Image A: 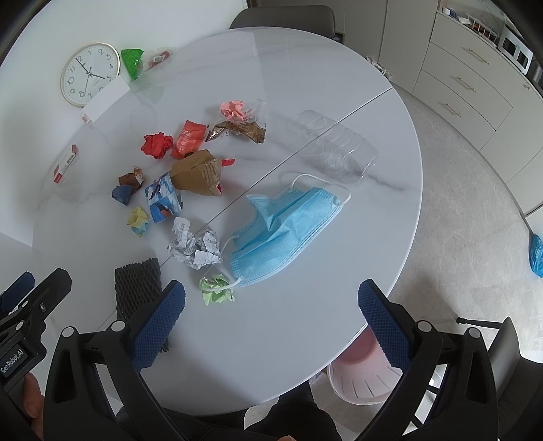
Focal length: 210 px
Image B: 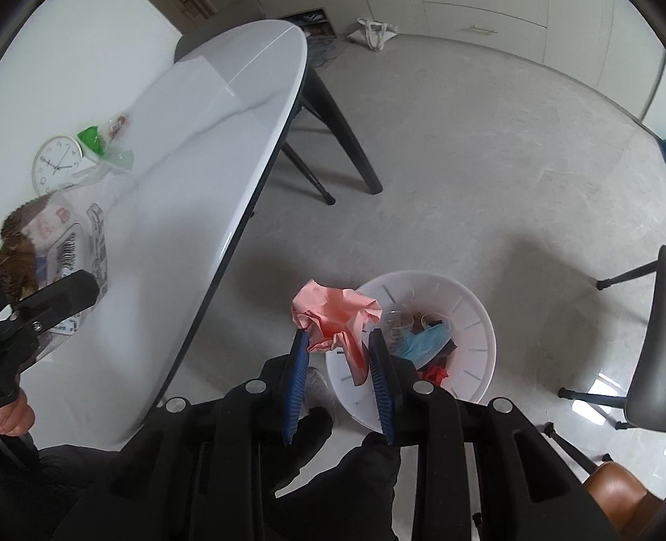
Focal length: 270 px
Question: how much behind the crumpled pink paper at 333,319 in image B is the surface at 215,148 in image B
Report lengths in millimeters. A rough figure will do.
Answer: 177 millimetres

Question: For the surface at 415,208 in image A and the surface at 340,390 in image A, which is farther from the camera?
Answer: The surface at 340,390 in image A

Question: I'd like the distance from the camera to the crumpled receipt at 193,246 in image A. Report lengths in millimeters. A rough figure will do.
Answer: 235 millimetres

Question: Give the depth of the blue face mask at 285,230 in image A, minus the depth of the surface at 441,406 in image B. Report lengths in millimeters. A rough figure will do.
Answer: 148 millimetres

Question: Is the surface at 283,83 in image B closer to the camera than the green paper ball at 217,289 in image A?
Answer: No

